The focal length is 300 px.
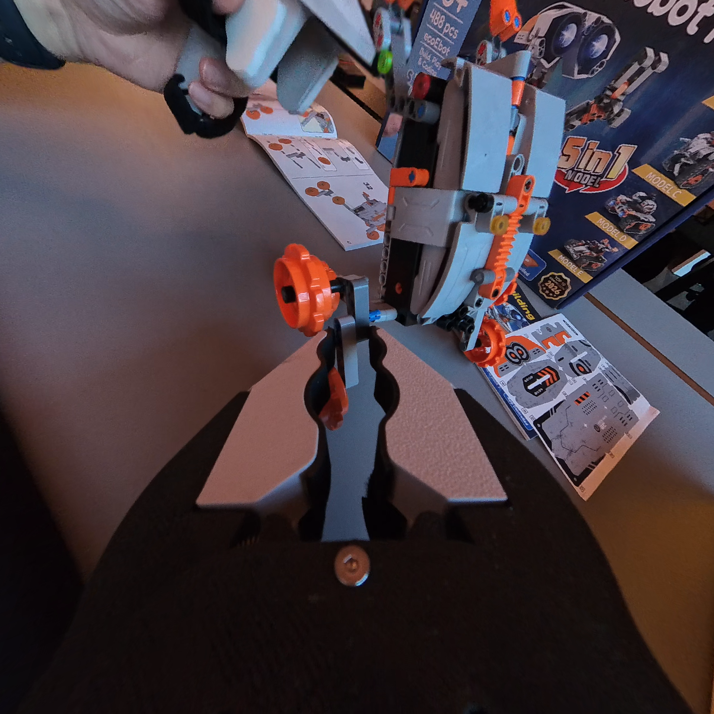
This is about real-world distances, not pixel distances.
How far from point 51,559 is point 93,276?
0.148 meters

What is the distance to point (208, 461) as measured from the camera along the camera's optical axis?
0.072 meters

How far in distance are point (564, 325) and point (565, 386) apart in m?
0.092

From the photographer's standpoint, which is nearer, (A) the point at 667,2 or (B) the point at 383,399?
(B) the point at 383,399

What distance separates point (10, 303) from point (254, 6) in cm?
19.3

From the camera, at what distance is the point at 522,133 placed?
138 millimetres

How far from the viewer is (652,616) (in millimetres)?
180

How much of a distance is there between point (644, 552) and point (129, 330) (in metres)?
0.357

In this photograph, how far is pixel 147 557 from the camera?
55 millimetres

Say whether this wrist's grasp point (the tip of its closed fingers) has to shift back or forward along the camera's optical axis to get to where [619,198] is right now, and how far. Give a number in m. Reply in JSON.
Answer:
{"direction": "forward", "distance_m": 0.107}

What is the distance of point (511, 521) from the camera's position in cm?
6.0

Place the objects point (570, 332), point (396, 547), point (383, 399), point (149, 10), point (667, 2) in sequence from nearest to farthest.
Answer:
1. point (396, 547)
2. point (383, 399)
3. point (149, 10)
4. point (667, 2)
5. point (570, 332)

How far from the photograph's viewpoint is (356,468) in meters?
0.170

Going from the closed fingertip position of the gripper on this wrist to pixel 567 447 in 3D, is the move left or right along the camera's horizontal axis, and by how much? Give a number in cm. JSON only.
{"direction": "right", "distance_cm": 16.3}

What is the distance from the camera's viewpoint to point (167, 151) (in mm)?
264

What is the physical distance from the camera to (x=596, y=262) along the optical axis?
0.956 feet

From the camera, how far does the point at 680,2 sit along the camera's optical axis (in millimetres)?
200

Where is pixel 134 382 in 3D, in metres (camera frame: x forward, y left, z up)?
(0.155, 0.116, -0.013)

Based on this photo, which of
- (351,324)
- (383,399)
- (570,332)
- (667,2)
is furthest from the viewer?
(570,332)

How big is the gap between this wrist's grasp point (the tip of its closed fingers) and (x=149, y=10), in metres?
0.203

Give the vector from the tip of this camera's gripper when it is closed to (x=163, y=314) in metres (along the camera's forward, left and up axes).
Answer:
(0.028, 0.115, 0.013)

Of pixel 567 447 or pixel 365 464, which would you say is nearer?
pixel 365 464

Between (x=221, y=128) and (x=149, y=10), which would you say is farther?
(x=221, y=128)

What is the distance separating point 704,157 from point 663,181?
23 mm

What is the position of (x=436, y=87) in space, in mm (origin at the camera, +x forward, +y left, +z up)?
(125, -33, 112)

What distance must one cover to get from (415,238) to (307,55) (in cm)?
12.9

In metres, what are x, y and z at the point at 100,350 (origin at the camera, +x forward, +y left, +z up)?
(0.158, 0.135, 0.003)
